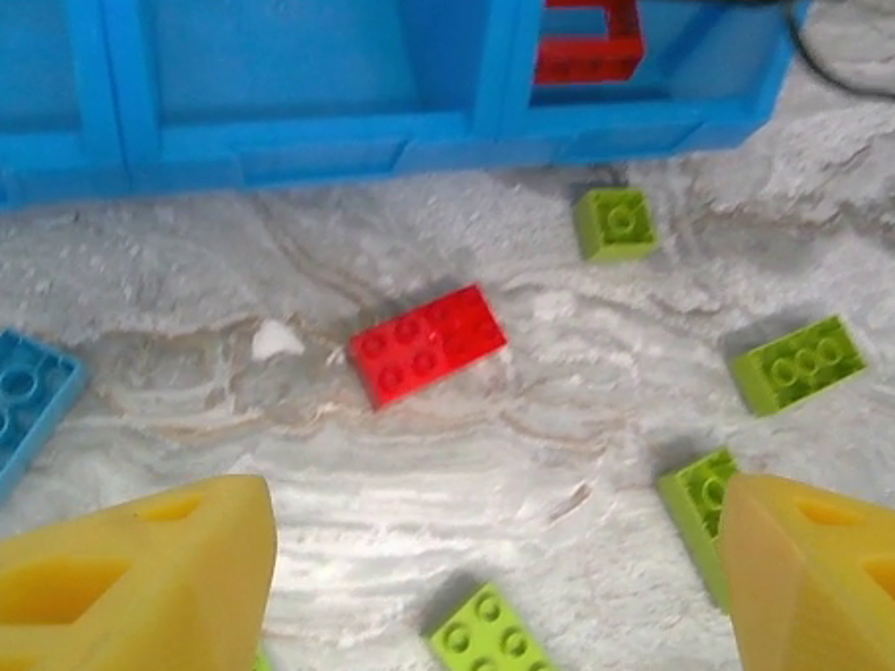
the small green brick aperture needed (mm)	40
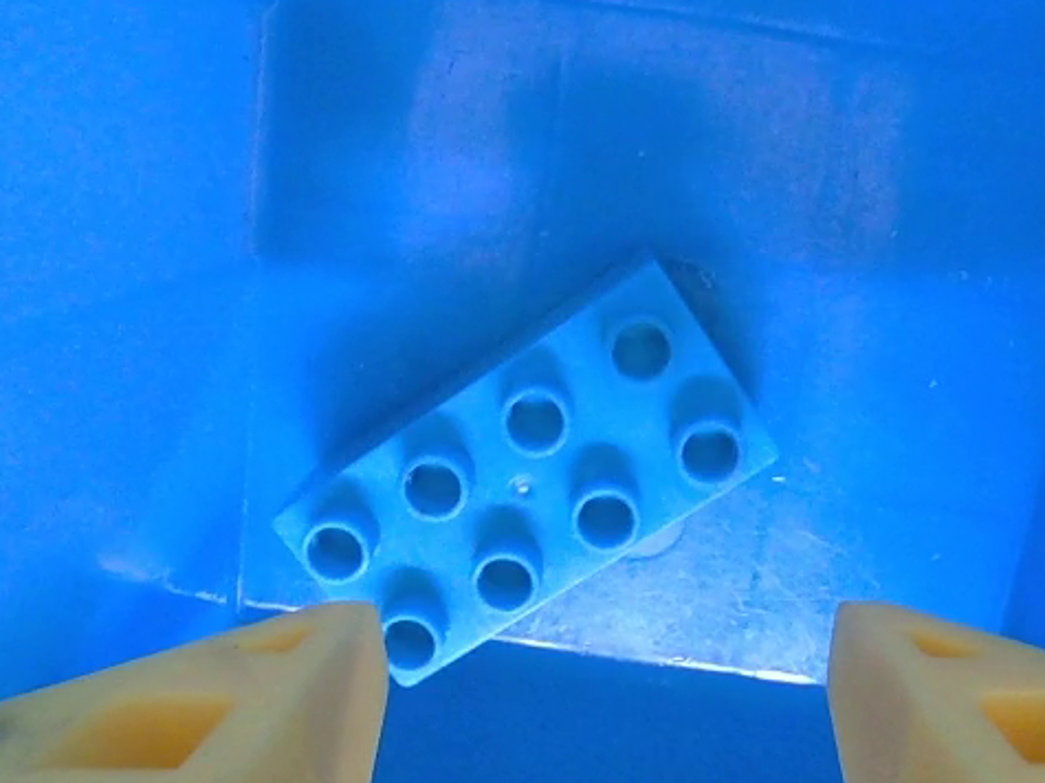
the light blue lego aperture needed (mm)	31
